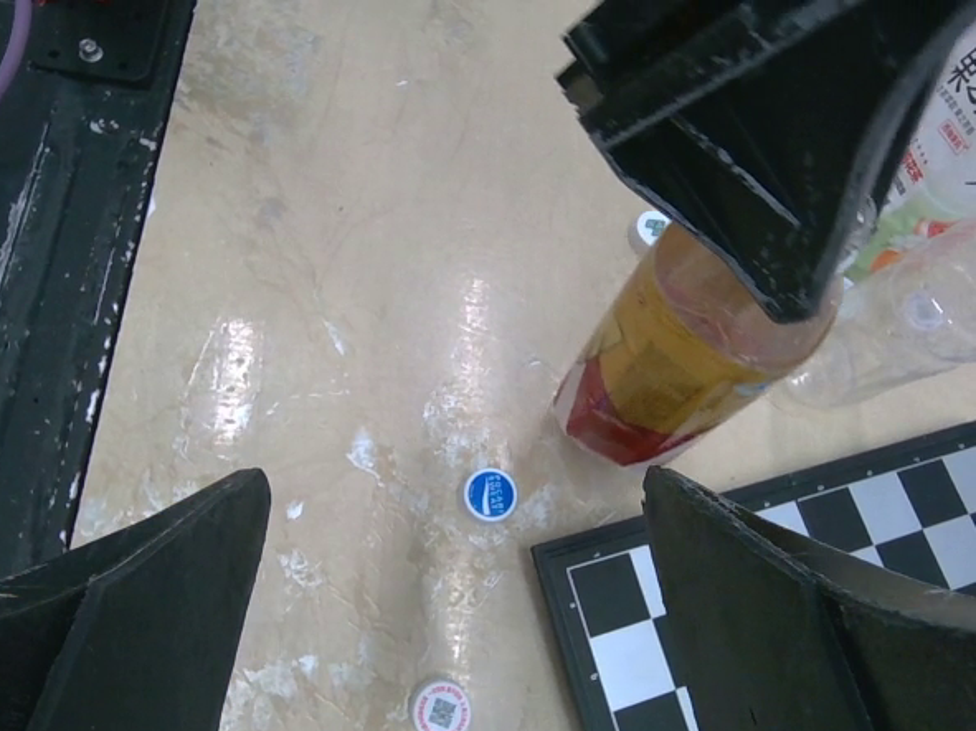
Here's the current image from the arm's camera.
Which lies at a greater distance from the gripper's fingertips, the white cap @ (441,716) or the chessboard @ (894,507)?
chessboard
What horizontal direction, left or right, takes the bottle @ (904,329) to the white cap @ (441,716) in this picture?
left
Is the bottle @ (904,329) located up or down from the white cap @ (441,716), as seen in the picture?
up
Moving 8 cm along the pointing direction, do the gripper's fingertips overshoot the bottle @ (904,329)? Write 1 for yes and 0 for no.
0
